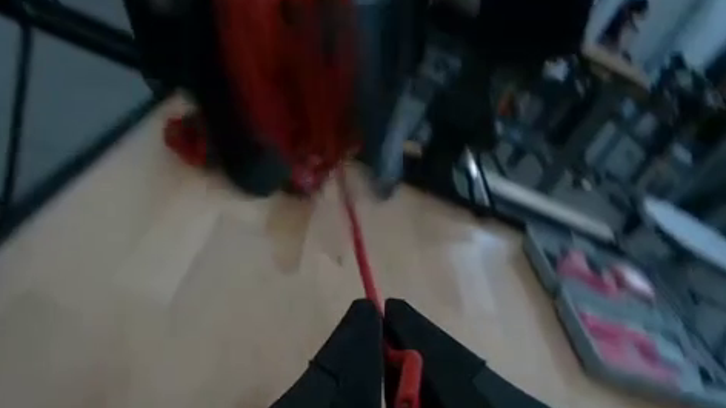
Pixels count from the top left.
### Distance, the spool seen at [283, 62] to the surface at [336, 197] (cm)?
around 48.2 cm

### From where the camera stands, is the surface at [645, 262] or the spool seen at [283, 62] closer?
the spool seen at [283, 62]

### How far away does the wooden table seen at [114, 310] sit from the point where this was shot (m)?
around 0.318 m

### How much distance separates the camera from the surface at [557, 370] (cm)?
around 48.5 cm

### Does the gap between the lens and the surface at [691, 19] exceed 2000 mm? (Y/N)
Y

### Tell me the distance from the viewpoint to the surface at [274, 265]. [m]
around 0.428 m

